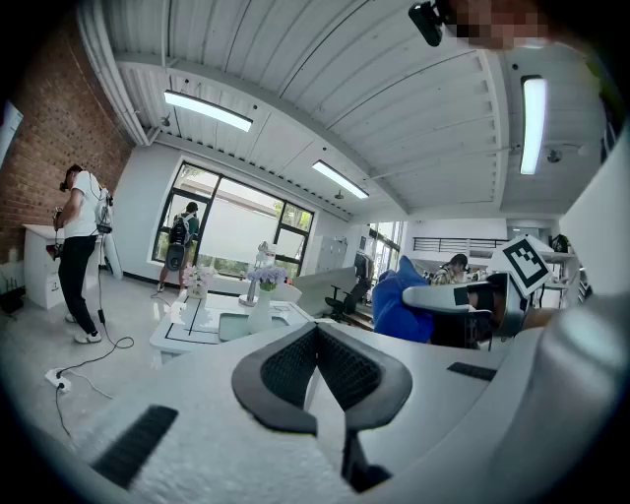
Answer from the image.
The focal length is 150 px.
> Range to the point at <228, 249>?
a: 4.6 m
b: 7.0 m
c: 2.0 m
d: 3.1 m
d
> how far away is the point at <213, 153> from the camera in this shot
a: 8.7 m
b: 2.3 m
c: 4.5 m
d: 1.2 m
b
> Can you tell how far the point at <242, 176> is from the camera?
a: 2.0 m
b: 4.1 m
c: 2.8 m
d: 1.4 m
c
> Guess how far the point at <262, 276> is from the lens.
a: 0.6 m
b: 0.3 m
a
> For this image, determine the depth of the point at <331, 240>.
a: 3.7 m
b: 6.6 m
a
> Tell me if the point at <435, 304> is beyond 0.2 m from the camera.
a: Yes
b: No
b
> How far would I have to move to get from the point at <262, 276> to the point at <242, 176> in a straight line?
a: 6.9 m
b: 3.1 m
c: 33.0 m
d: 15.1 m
b
